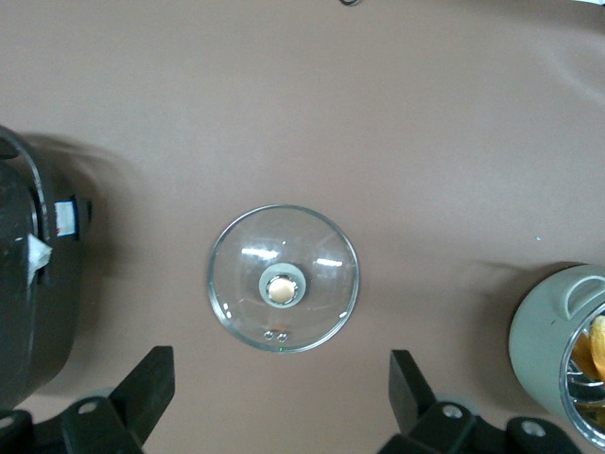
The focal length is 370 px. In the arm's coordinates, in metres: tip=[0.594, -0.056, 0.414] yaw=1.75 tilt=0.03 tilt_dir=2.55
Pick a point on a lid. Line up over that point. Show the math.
Lid: at (285, 270)
Going straight down, the gripper lands at: (293, 253)
Offset right in the image ≈ -0.013 m
Offset up in the image ≈ -0.024 m
Image right, in the arm's axes = (cos(yaw), sin(yaw)) = (cos(1.75), sin(1.75)) = (-0.178, 0.984)
Image up, in the arm's axes = (-sin(yaw), cos(yaw)) = (-0.984, -0.178)
Move = offset right × image right + offset up × image up = -0.013 × (-0.178, 0.984) + (-0.024) × (-0.984, -0.178) = (0.026, -0.009) m
New position = tip + move = (0.594, -0.056) + (0.026, -0.009) = (0.620, -0.065) m
Length of the move = √(0.026² + (-0.009)²) = 0.028 m
Lined up already (within 0.02 m)? 0.028 ≥ 0.02, so no
